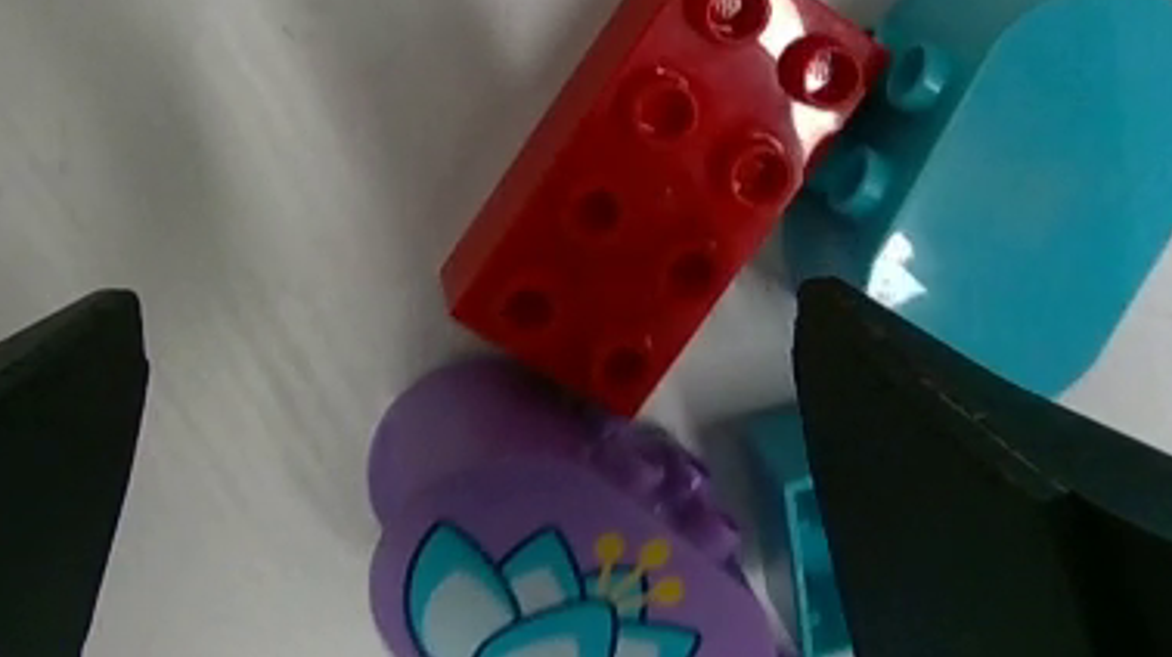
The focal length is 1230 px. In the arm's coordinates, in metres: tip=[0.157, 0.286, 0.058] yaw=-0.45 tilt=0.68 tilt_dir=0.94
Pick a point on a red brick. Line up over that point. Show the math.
Red brick: pixel (661, 175)
Where the gripper would land: (449, 249)
Error right in the image ≈ 0.028 m
Error up in the image ≈ 0.011 m
Image right, in the arm's axes = (cos(yaw), sin(yaw)) = (cos(-0.45), sin(-0.45)) = (0.900, -0.435)
Image up, in the arm's axes = (-sin(yaw), cos(yaw)) = (0.435, 0.900)
Move = error right × image right + error up × image up = 0.028 × (0.900, -0.435) + 0.011 × (0.435, 0.900) = (0.030, -0.002) m
Goal = tip + move = (0.157, 0.286) + (0.030, -0.002) = (0.187, 0.284) m
Distance to move = √(0.030² + (-0.002)²) = 0.030 m
Lined up already (within 0.02 m)? 0.030 ≥ 0.02, so no
